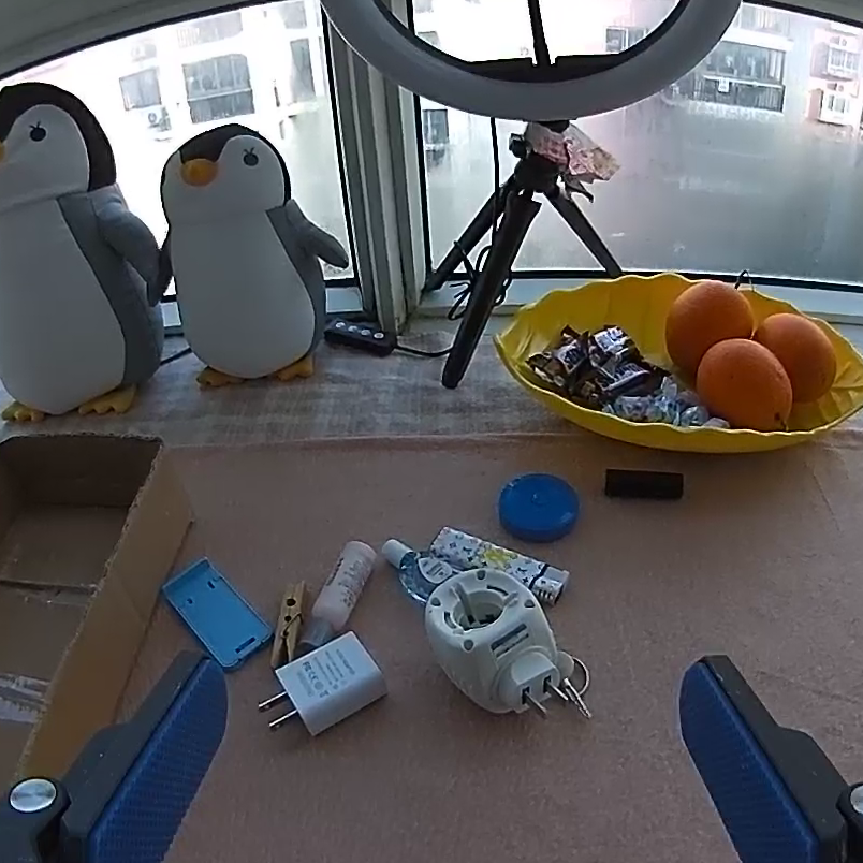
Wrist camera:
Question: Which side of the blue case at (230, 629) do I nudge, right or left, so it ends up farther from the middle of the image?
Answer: Right.

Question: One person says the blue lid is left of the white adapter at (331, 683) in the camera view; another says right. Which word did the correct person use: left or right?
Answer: Right.

